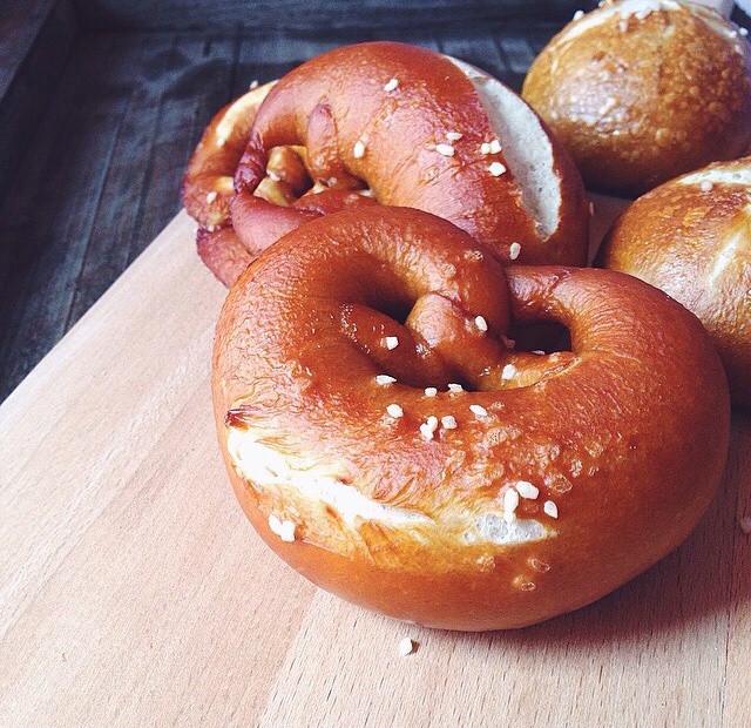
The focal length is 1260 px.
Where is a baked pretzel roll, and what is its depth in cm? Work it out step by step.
Pixel: (459, 422)
Endpoints: (216, 362), (716, 482)
Size in the image = sqrt((716 - 216)**2 + (482 - 362)**2) = 514 px
True size ~ 11.0 cm
Distance from the camera = focal length * true size / size in the image = 1260 * 11.0 / 514 = 27.0 cm
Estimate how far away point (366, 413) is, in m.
0.267
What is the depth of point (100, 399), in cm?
34.5
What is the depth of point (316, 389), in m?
0.269
